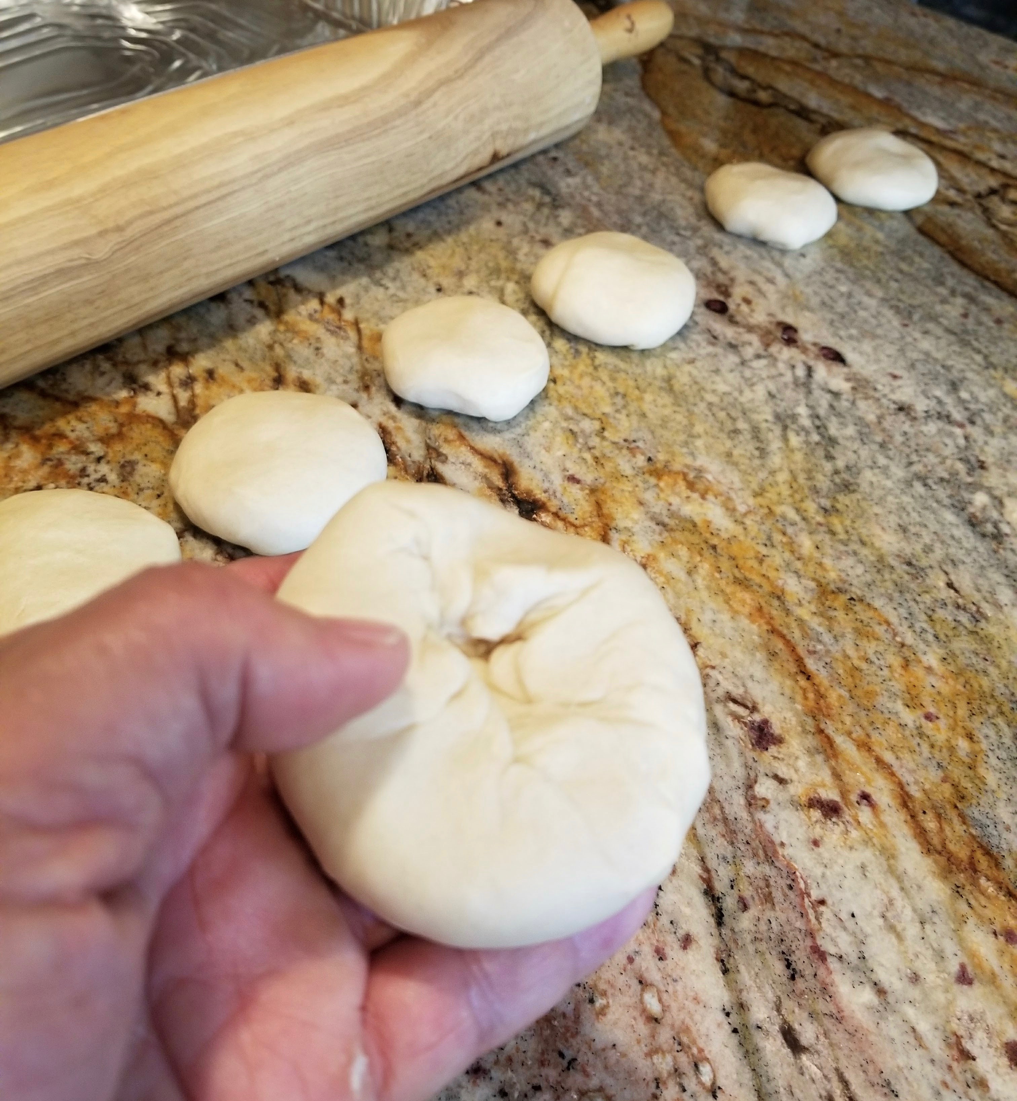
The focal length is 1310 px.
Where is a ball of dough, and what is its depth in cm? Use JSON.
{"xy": [498, 723], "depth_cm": 23.3}
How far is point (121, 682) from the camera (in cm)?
19.2
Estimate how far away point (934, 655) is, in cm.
32.3
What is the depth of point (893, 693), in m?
0.31
